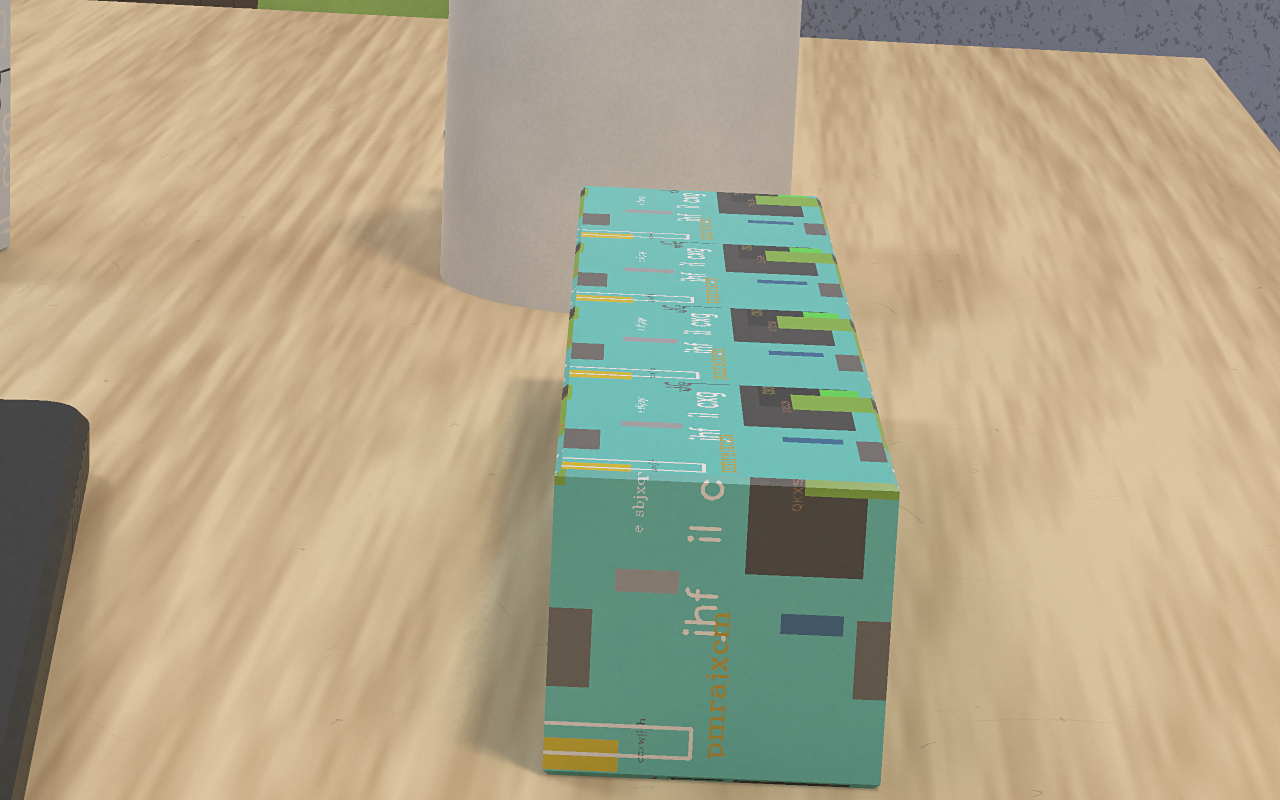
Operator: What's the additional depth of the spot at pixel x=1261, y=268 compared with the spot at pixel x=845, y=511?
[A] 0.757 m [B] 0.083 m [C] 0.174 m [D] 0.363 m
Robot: [D]
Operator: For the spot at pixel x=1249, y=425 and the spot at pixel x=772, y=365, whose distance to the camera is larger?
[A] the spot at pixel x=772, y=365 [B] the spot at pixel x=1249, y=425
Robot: [B]
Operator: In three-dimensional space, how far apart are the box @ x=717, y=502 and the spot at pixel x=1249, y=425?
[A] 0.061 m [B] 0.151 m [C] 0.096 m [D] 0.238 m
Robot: [D]
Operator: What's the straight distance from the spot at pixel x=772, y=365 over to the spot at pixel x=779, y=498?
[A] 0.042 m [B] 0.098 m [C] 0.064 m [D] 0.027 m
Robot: [C]
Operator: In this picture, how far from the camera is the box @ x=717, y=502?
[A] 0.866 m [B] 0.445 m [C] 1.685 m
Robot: [B]
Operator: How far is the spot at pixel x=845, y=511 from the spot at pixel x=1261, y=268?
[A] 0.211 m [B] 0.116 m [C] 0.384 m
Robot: [C]
